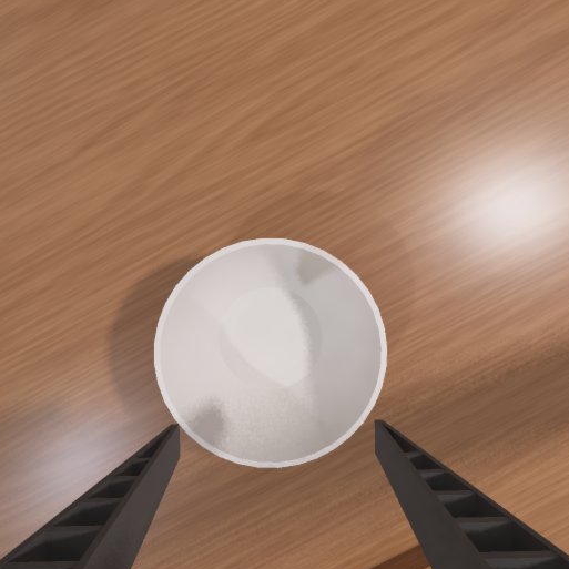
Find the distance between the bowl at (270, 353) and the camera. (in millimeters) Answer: 251 mm
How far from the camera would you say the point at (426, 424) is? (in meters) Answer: 0.262 m
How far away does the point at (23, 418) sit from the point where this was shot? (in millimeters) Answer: 251 mm
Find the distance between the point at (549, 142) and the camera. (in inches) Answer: 10.0 in
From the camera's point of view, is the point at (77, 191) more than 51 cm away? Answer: No
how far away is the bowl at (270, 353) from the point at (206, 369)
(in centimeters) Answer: 4.0 cm
